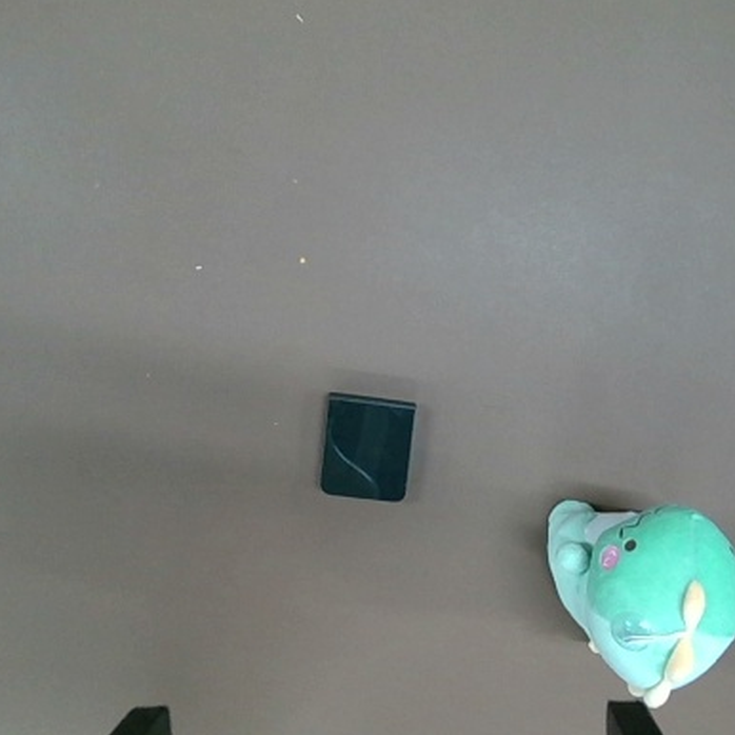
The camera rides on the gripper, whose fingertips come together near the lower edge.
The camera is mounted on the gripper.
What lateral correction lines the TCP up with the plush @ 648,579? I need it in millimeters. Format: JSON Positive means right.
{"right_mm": 147}
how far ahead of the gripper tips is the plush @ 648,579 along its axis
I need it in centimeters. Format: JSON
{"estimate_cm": 29.7}
